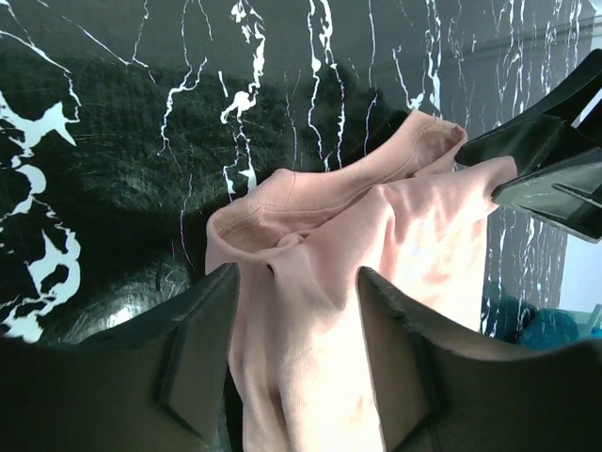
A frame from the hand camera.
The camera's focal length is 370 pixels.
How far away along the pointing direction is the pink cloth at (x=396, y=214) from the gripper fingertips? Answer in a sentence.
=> Along the gripper's pointing direction, the pink cloth at (x=396, y=214) lies ahead of the fingertips by 2.5 in.
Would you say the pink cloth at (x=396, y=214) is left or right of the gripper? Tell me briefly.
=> The pink cloth at (x=396, y=214) lies to the gripper's right.
